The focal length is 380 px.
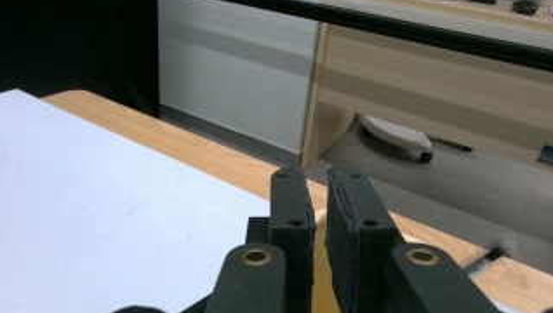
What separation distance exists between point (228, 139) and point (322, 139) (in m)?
0.427

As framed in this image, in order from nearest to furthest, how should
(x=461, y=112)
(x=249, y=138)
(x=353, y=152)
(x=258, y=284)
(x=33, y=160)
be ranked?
1. (x=258, y=284)
2. (x=33, y=160)
3. (x=461, y=112)
4. (x=249, y=138)
5. (x=353, y=152)

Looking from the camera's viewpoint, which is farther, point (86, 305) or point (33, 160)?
point (33, 160)

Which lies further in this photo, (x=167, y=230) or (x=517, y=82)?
(x=517, y=82)

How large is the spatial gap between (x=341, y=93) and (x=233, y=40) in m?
0.494

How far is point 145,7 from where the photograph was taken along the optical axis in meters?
1.442

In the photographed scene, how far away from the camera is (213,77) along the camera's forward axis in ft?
5.593

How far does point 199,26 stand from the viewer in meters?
1.638

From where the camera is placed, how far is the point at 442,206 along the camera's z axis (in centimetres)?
152.9

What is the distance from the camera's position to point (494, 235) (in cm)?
138.6

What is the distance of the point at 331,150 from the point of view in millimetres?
1857

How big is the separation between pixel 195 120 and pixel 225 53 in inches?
14.97

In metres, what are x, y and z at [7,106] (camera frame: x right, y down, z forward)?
(-0.368, -0.068, 0.525)

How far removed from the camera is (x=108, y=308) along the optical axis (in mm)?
263

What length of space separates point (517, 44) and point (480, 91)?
14.39 inches

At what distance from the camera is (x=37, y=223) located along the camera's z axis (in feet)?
1.091

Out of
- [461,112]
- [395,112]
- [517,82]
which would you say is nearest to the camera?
[517,82]

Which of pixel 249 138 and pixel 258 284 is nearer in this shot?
pixel 258 284

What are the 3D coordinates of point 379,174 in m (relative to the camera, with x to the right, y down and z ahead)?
(0.469, 0.084, 1.702)

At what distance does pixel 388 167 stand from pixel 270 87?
67.3 cm

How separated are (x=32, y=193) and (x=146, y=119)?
0.237 metres

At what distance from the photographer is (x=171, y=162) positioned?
44.2 centimetres

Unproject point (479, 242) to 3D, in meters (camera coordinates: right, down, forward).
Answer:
(0.738, 0.314, 1.345)
